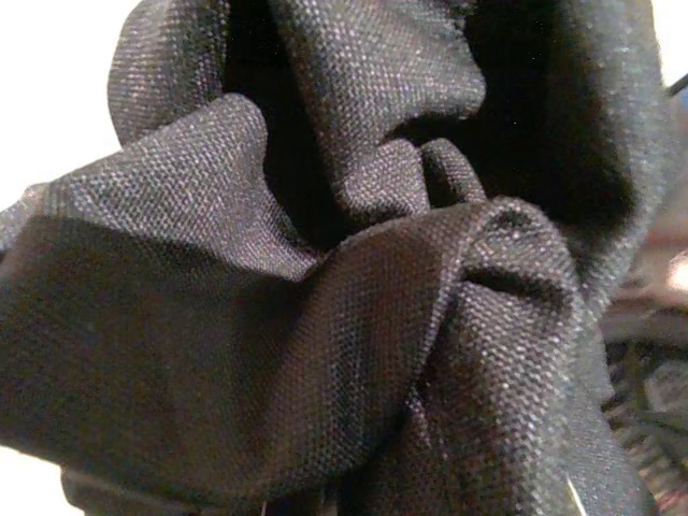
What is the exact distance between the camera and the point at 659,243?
298 millimetres

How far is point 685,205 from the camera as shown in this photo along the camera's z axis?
0.283 meters

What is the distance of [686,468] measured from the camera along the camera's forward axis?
31.1 cm

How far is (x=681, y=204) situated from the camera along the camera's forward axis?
0.933 ft
